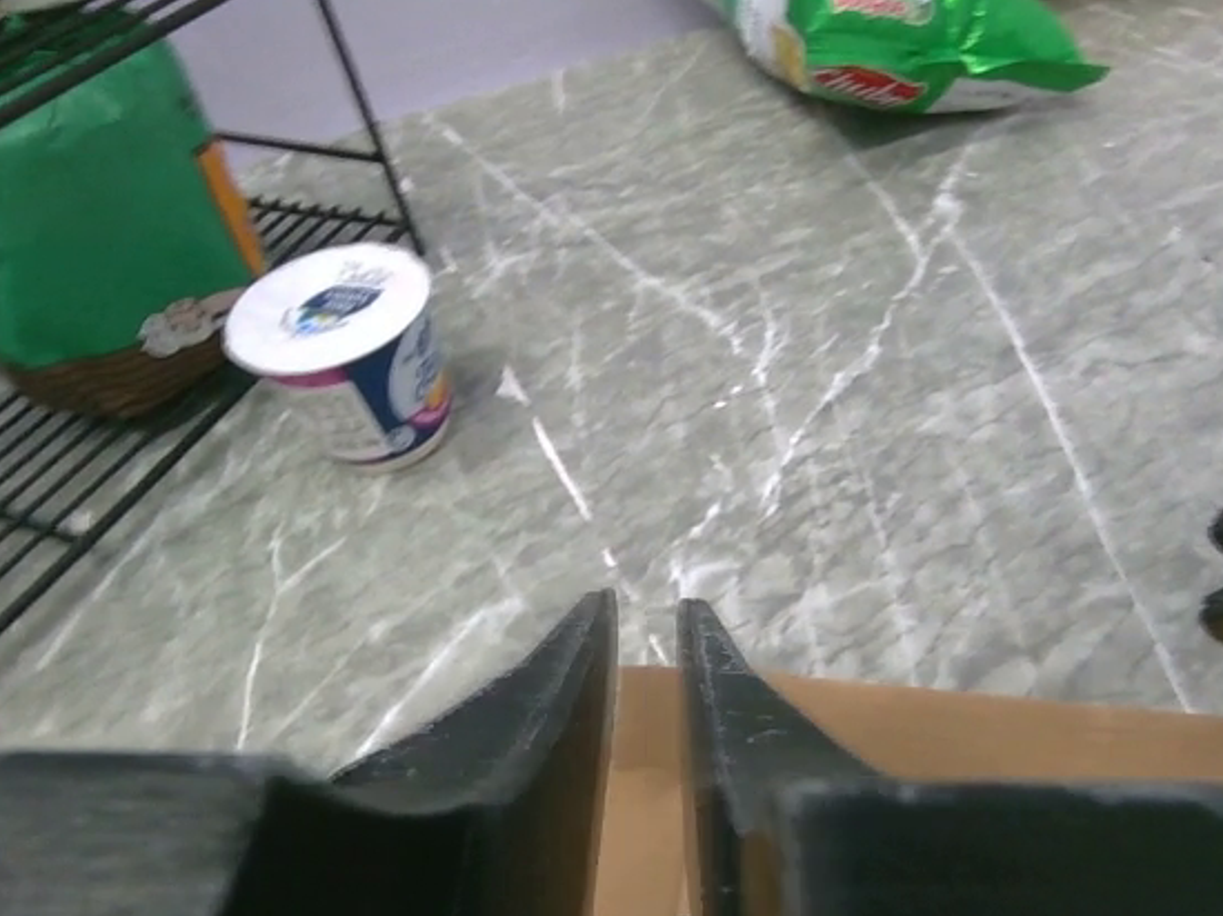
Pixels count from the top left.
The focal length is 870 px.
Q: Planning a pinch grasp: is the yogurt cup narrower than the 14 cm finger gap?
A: Yep.
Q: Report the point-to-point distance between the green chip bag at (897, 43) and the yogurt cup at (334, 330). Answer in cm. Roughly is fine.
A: Straight line: 30 cm.
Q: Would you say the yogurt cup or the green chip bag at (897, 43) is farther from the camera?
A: I'd go with the green chip bag.
